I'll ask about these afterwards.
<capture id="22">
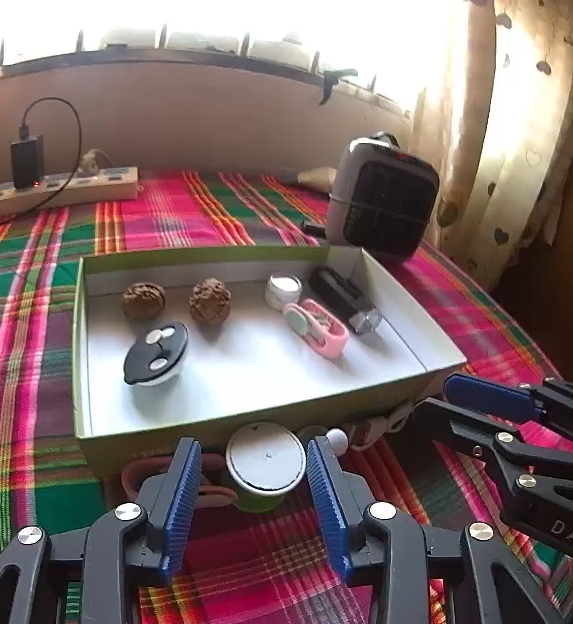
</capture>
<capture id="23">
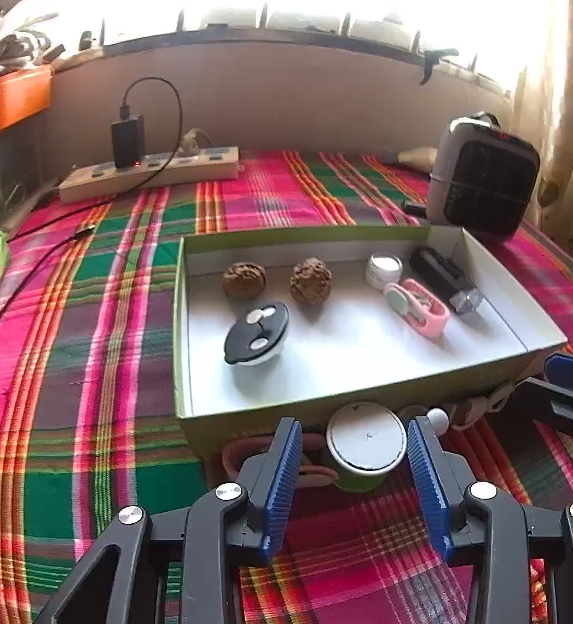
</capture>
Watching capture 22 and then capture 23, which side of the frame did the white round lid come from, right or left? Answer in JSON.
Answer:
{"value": "left"}
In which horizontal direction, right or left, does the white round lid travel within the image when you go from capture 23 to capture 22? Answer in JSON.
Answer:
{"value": "left"}
